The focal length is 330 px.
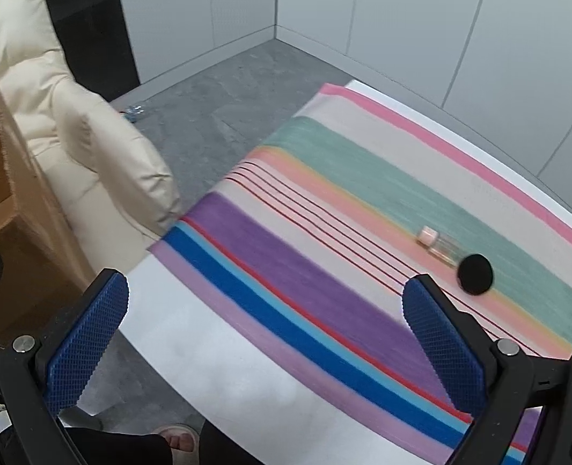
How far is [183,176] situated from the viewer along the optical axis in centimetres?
100.3

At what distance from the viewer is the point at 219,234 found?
38.1 cm

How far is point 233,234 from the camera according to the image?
0.38 metres

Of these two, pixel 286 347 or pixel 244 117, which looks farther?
pixel 244 117

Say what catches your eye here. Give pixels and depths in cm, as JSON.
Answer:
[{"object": "small bottle", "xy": [439, 245], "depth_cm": 38.0}]

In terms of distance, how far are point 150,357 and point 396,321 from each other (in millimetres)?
261

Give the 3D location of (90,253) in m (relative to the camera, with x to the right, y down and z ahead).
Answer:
(-0.271, 0.039, 0.405)

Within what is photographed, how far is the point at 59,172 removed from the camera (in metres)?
0.46

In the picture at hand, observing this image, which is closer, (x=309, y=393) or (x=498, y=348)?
(x=498, y=348)

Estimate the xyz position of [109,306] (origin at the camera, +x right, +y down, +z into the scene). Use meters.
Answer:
(-0.055, 0.025, 0.093)

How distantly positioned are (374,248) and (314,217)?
0.268 ft

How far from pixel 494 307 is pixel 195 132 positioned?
105.1 centimetres

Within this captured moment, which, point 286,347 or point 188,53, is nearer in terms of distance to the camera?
point 286,347

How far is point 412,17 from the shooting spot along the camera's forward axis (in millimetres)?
936

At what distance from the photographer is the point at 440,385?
0.30 meters

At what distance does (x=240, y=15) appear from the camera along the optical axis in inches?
47.96

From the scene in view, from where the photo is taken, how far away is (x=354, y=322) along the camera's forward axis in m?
0.34

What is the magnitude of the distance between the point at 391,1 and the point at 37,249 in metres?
1.26
